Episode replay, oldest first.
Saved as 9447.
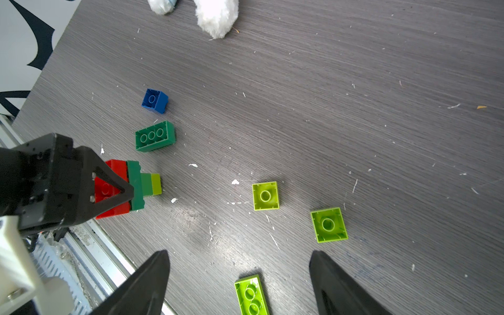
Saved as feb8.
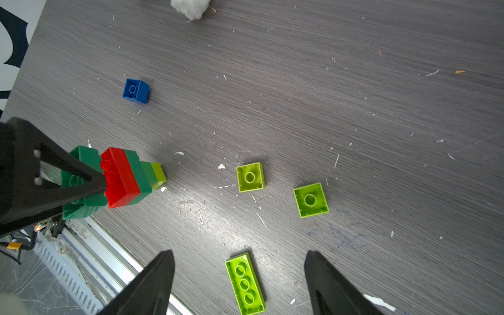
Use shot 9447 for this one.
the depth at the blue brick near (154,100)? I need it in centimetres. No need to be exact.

30 cm

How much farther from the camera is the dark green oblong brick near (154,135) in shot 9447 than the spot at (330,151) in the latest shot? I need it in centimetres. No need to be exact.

7 cm

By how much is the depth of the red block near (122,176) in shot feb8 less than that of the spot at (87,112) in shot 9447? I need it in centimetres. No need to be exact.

16 cm

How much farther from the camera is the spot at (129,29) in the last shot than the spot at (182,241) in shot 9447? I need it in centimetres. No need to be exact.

8 cm

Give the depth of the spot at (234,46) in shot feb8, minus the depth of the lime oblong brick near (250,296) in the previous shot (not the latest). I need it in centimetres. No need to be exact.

5 cm

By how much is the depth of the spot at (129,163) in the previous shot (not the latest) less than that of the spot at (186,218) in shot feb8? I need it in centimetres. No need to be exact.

4 cm

